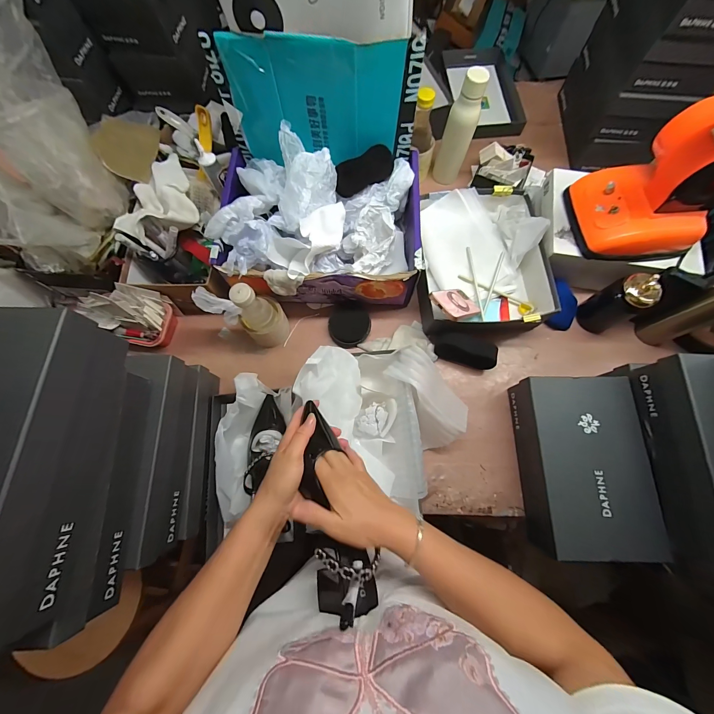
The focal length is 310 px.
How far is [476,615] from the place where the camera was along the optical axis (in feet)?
1.015

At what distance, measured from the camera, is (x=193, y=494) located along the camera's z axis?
541mm

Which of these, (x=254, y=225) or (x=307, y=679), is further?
(x=254, y=225)

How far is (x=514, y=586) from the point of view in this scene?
1.045 ft

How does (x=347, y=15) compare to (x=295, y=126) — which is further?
(x=295, y=126)

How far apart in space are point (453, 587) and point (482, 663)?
10.9cm

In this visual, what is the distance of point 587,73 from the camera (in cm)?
77.4

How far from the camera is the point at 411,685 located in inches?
8.29

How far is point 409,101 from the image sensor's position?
56.0cm

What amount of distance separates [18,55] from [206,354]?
0.571 metres

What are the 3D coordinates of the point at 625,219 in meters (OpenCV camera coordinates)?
(0.495, -0.253, 0.573)

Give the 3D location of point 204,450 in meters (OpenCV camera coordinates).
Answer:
(-0.285, 0.174, 0.581)

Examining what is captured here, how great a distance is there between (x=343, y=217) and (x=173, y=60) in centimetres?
57.7

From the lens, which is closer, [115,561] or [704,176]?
[115,561]

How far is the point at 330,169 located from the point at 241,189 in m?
0.202

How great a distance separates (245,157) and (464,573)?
2.757 ft

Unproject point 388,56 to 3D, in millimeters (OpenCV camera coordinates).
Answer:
(50, -480, 498)

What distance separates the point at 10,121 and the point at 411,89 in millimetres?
682

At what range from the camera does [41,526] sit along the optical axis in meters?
0.288

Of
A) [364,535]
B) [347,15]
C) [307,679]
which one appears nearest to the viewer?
[307,679]

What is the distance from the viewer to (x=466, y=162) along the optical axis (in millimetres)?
841

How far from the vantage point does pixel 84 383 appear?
32.3cm

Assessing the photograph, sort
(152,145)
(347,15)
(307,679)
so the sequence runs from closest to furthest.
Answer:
(307,679) < (347,15) < (152,145)
